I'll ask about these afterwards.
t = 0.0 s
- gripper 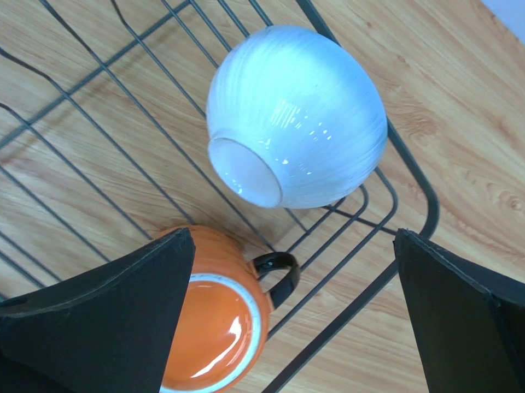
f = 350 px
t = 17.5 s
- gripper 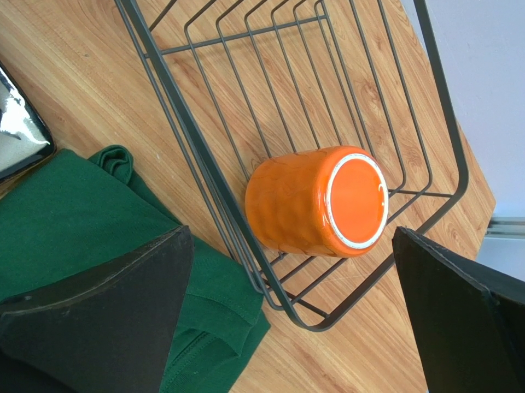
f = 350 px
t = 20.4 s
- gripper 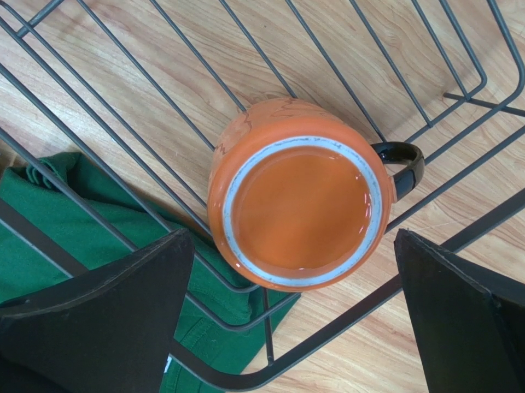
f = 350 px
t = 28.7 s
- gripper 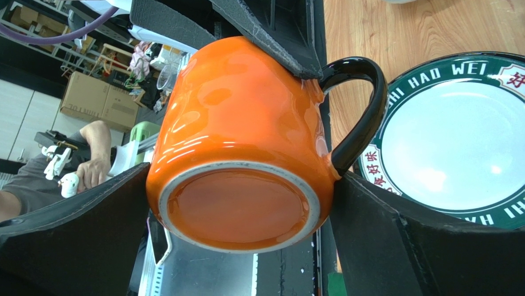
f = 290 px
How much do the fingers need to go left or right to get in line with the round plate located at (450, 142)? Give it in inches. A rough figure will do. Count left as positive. -10
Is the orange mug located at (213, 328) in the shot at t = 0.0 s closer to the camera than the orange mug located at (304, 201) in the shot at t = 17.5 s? Yes.
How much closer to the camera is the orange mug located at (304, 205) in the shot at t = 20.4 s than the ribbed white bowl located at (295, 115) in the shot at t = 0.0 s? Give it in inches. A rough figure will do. 1
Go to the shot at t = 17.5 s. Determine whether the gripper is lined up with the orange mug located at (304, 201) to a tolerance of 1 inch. No.
